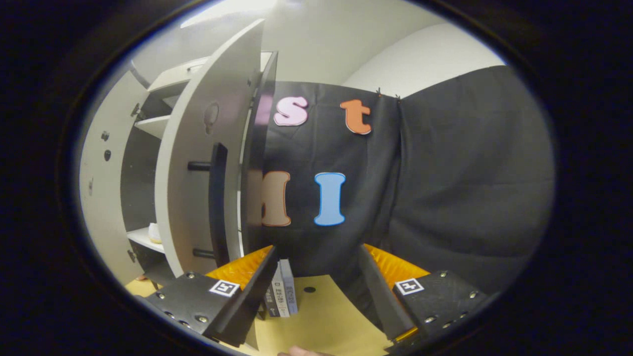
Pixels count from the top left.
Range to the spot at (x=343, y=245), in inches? About 33.3 inches.
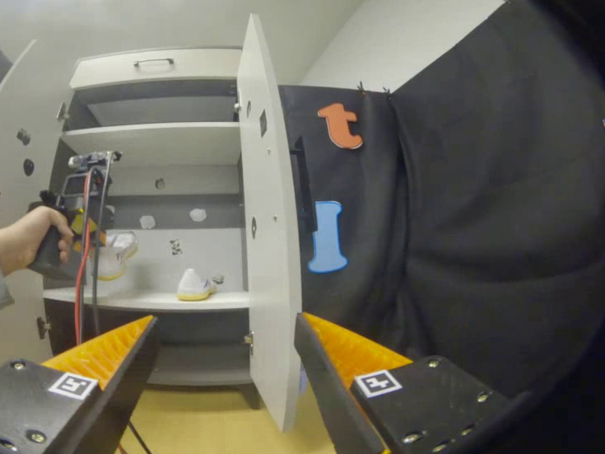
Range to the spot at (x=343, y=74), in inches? About 68.3 inches.
